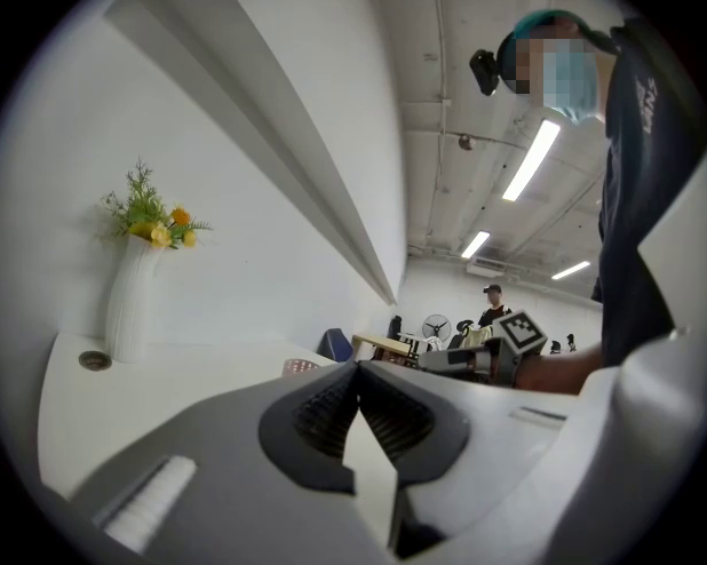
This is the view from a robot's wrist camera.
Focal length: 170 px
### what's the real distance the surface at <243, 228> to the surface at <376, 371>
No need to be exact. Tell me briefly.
About 565 mm, straight-line.

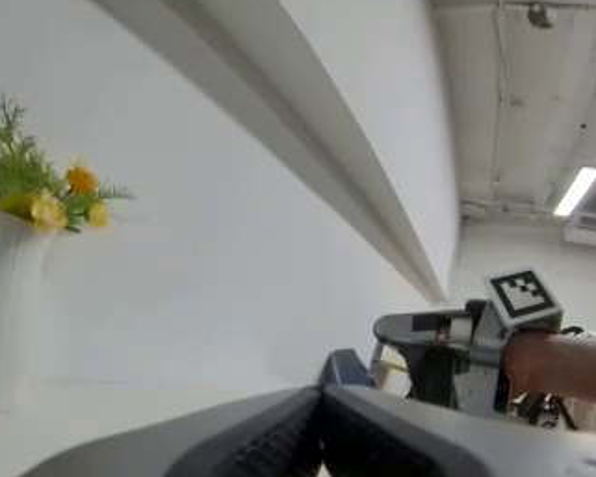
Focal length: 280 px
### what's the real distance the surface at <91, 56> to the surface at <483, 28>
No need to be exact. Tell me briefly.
About 2551 mm, straight-line.

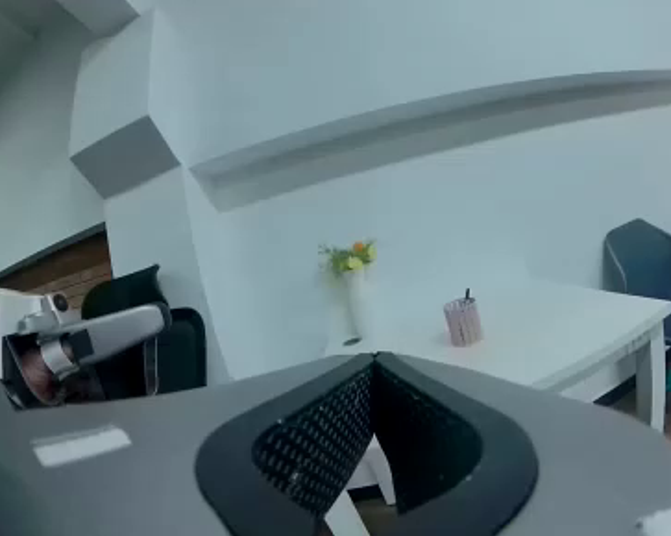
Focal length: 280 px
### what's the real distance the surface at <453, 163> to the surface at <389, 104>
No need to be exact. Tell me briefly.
About 346 mm, straight-line.

